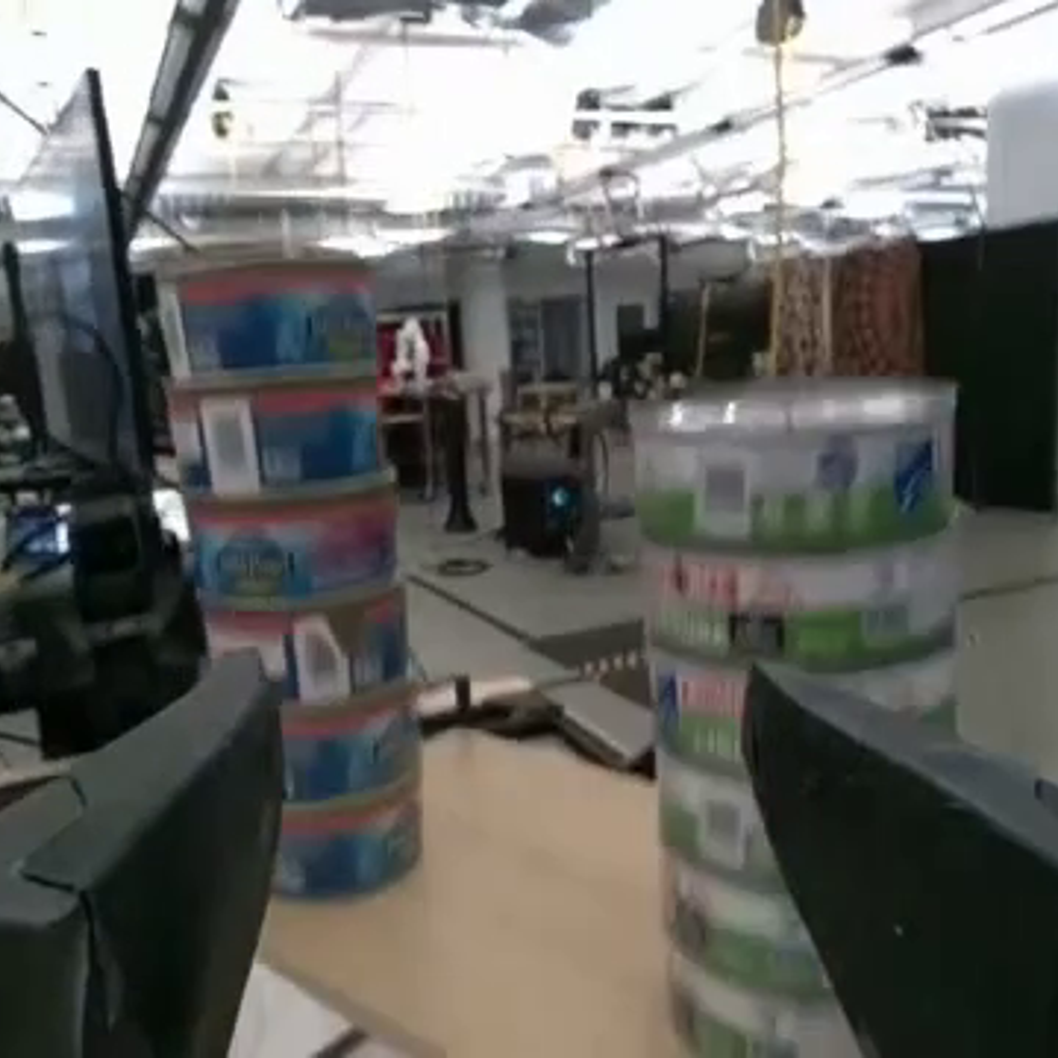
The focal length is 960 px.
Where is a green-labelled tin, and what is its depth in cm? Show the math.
Location: (797, 465)
Edges: (639, 465), (950, 465)
Size in the image = 950 - 639 = 311 px
Actual size ≈ 7.7 cm
Distance from the camera = focal length × actual size / size in the image = 960 × 7.7 / 311 = 23.8 cm
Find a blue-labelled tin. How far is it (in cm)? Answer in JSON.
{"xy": [348, 839], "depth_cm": 37.9}
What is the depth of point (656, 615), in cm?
27.2
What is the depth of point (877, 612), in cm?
23.4
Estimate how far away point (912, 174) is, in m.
5.41
